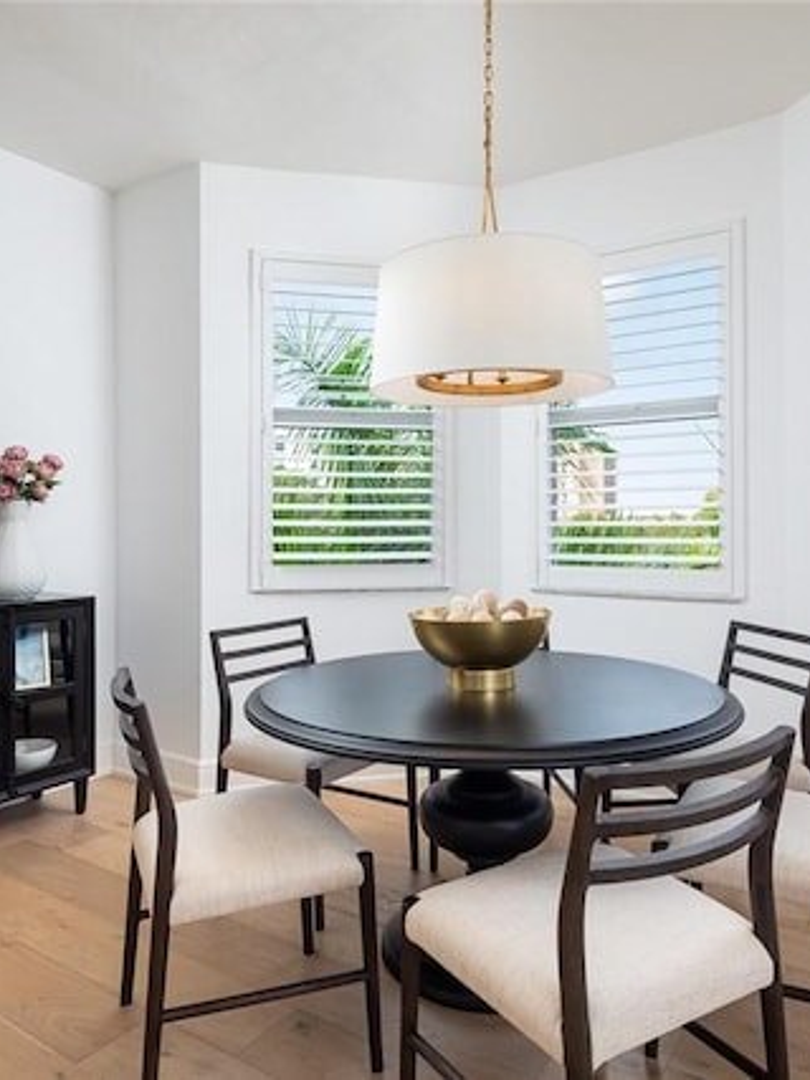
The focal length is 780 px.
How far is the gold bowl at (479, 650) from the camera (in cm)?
193.8
